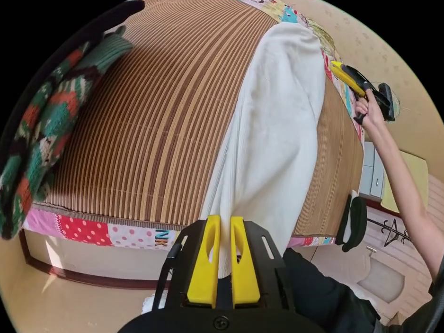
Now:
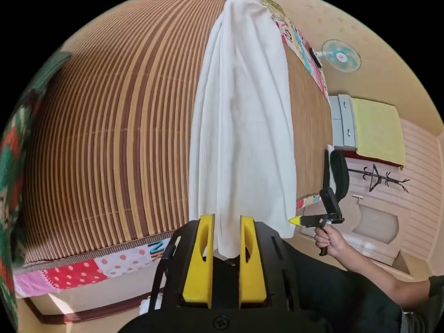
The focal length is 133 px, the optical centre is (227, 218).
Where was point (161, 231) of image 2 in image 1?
[171, 222]
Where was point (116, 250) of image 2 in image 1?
[129, 224]
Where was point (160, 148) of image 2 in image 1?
[191, 155]
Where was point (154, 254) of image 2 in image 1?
[158, 239]
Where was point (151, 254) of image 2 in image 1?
[155, 238]
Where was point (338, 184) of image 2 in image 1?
[353, 230]
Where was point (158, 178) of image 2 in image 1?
[182, 179]
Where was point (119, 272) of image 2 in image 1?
[124, 243]
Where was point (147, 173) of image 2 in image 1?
[174, 172]
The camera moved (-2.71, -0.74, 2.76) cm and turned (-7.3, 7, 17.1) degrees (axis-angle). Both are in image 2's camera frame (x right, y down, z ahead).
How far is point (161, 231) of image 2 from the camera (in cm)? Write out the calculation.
Same point in image 1: (171, 222)
Lens distortion: too large to triangulate
Estimated depth ≈ 21.6 cm
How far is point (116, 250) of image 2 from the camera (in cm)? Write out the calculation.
Same point in image 1: (129, 224)
Lens distortion: too large to triangulate
Estimated depth ≈ 17.0 cm
